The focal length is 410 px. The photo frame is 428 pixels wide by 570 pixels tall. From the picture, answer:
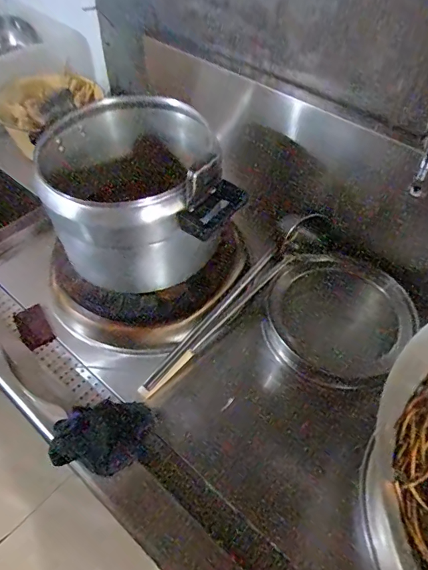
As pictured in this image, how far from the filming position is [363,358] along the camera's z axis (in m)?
0.85

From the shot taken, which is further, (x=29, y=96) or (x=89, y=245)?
(x=29, y=96)

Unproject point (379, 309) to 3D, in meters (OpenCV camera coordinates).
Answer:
(0.356, 0.052, 0.889)

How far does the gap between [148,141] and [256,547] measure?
31.83 inches

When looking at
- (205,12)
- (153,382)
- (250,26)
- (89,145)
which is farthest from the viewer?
(205,12)

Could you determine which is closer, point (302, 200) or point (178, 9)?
point (302, 200)

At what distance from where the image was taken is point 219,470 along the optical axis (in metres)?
0.74

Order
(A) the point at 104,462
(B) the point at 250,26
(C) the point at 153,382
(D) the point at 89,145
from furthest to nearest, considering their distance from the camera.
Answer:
(B) the point at 250,26, (D) the point at 89,145, (C) the point at 153,382, (A) the point at 104,462

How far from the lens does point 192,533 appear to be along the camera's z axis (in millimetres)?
680

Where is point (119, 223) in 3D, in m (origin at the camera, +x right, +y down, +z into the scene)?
(-0.159, -0.103, 0.697)

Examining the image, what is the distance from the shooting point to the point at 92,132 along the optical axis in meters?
0.83

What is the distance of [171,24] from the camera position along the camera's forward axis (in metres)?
1.10

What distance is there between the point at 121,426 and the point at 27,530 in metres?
0.90

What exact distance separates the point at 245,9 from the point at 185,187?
52.2cm

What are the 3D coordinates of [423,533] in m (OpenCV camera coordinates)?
(0.254, 0.302, 0.503)

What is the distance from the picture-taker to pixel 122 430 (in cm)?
69.5

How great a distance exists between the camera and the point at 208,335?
0.83m

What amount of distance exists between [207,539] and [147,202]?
559mm

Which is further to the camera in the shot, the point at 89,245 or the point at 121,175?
the point at 121,175

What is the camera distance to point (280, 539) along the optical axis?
0.68 metres

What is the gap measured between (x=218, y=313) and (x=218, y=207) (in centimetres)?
23.1

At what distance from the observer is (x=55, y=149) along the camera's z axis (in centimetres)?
79.8

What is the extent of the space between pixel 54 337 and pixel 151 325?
19.5 cm
